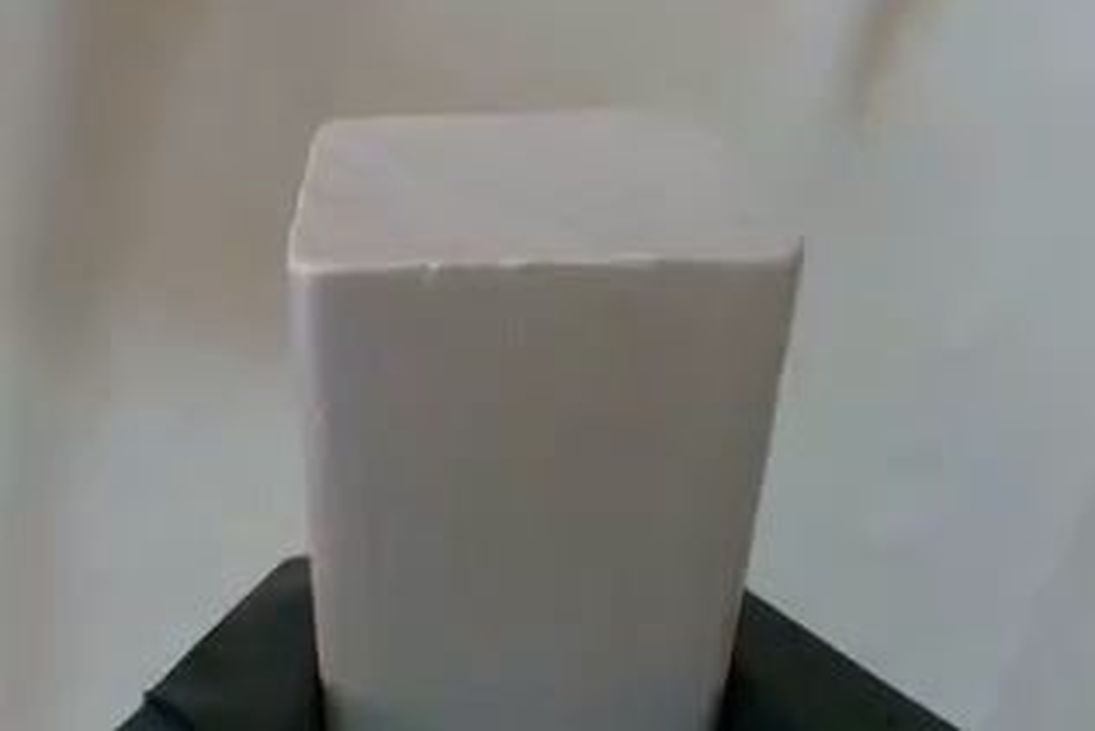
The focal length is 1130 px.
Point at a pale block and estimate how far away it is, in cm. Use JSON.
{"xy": [538, 271], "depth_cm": 6.2}
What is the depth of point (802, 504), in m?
0.175
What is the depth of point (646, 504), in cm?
7.0
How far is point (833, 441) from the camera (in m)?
0.172
